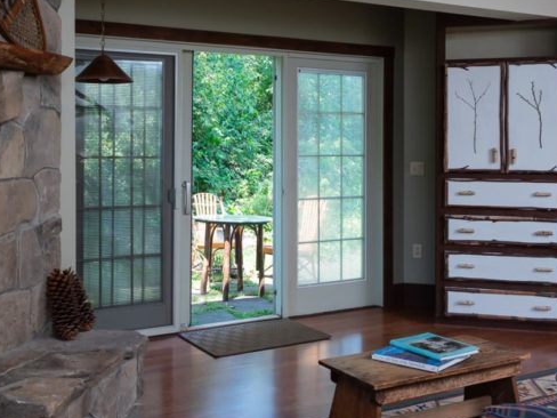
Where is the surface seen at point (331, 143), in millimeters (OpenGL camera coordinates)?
(409, 509, -5600)

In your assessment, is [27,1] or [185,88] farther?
[185,88]

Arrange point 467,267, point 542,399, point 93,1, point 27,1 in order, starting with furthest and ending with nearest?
point 467,267 → point 93,1 → point 542,399 → point 27,1

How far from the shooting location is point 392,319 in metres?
5.43

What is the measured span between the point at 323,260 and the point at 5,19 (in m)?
3.50

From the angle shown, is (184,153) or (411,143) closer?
(184,153)

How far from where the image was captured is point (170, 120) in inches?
188

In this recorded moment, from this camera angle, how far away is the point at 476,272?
203 inches

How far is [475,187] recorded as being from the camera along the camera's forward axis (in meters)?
5.13

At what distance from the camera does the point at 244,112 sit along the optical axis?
910 centimetres

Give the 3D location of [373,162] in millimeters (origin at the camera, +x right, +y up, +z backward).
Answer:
(756, 369, -5776)

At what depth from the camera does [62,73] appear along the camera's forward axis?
3.12 metres

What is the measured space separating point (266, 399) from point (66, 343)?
45.6 inches

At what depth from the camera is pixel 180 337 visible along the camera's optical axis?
4.77 metres

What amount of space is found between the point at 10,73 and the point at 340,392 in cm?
168

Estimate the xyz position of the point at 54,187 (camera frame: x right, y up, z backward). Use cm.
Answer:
(-96, 9, -303)

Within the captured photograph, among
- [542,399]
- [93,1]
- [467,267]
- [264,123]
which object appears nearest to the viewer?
[542,399]

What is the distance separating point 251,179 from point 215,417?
19.5 ft

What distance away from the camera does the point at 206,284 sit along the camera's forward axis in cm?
645

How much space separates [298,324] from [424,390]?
2.66m

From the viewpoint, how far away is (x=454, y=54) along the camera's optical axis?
17.6ft

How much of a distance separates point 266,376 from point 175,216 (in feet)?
4.54

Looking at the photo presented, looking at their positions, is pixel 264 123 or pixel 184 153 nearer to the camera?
pixel 184 153
